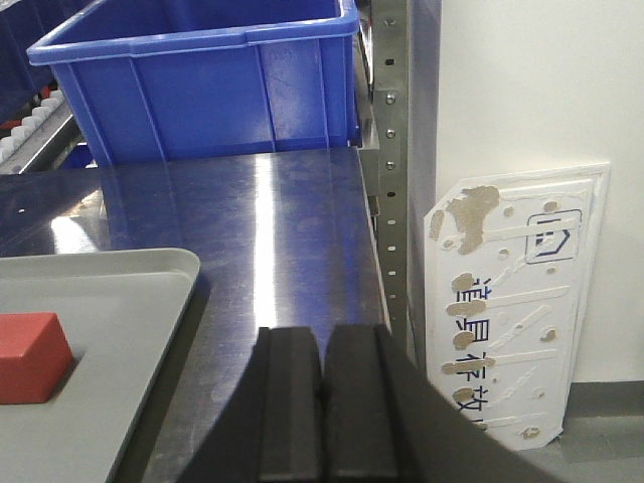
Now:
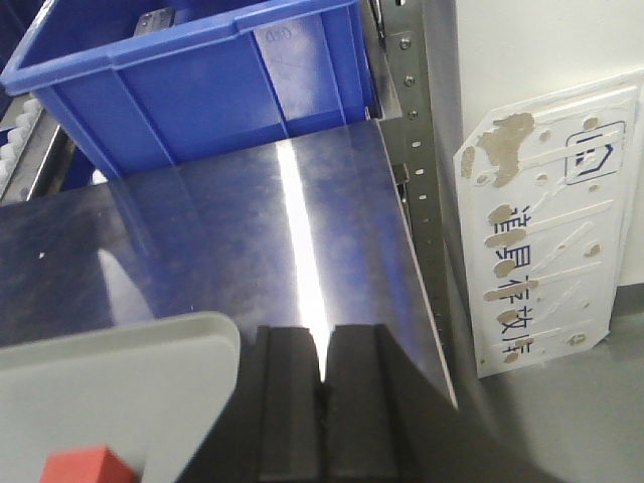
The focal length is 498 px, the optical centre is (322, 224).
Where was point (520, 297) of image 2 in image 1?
[477, 375]
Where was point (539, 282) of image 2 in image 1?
[496, 361]
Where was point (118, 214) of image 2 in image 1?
[103, 190]
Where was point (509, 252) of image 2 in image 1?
[469, 323]
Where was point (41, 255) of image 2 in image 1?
[21, 210]
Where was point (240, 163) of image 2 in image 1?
[227, 165]
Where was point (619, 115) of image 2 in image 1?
[576, 203]
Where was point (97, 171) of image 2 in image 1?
[92, 160]
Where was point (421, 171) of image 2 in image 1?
[392, 222]
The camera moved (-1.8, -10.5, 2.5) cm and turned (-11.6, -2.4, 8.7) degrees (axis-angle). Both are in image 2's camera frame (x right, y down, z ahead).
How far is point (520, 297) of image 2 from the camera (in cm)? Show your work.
Same point in image 1: (477, 375)
Lens distortion: small
With the camera's turn undone = (477, 375) rotated by (11.6, 2.4, -8.7) degrees = (508, 246)
Parallax in y = 246 - 297 = -51 px
Pixels from centre = 246 - 224 = 22 px
Depth = (focal length · move down - pixels from centre · move ahead) / parallax = (498 · (-10.5) - 22 · 2.5) / (-51) = (-5229 - 55) / (-51) = -5284 / (-51) = 103.6 cm
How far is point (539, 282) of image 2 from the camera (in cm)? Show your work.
Same point in image 1: (496, 361)
Lens distortion: small
With the camera's turn undone = (496, 361) rotated by (11.6, 2.4, -8.7) degrees = (525, 230)
Parallax in y = 230 - 282 = -52 px
Pixels from centre = 230 - 224 = 6 px
Depth = (focal length · move down - pixels from centre · move ahead) / parallax = (498 · (-10.5) - 6 · 2.5) / (-52) = (-5229 - 15) / (-52) = -5244 / (-52) = 100.8 cm
